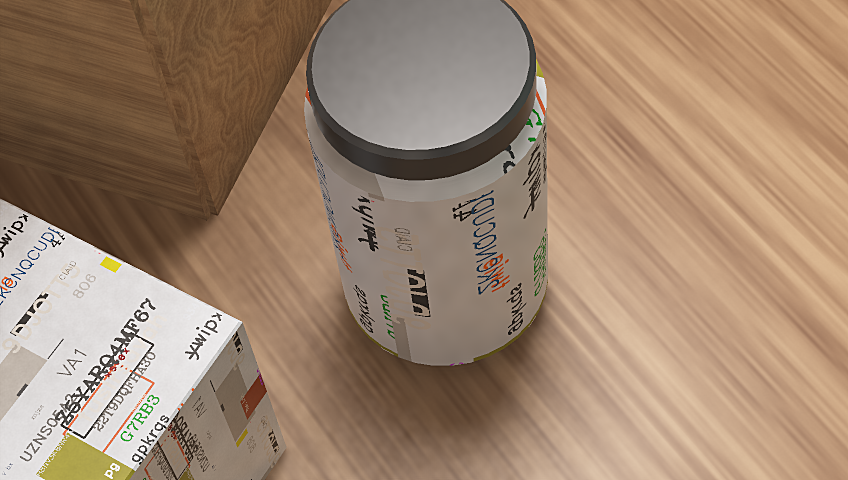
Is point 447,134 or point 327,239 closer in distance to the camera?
point 447,134

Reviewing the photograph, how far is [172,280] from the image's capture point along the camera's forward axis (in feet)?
1.970

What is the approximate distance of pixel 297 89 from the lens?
0.644 meters

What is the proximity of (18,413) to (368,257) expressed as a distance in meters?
0.121

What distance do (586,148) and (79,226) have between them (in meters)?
0.199

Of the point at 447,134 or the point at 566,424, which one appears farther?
the point at 566,424

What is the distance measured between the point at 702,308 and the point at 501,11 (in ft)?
0.505

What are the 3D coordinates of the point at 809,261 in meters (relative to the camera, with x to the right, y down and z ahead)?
(0.142, 0.008, 0.585)

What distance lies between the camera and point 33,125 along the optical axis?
60.1cm

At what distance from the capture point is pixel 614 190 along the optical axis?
23.91 inches

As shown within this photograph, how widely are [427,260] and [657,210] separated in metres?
0.132

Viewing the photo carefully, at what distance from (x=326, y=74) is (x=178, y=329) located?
89 millimetres

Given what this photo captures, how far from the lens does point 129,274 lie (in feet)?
1.615

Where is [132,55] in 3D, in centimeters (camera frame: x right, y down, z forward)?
(-9.7, -6.2, 53.0)

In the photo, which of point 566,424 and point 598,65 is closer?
point 566,424

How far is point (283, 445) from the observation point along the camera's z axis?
1.826 ft

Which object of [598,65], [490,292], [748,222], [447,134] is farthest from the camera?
[598,65]

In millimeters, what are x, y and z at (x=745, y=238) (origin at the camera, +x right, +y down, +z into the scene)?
(120, -1, 592)

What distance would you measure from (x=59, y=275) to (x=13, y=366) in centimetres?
3.3

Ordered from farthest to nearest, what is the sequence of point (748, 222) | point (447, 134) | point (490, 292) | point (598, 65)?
point (598, 65)
point (748, 222)
point (490, 292)
point (447, 134)

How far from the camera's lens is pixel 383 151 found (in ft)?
1.517

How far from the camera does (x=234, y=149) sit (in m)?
0.611

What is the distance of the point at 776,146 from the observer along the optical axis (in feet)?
2.010
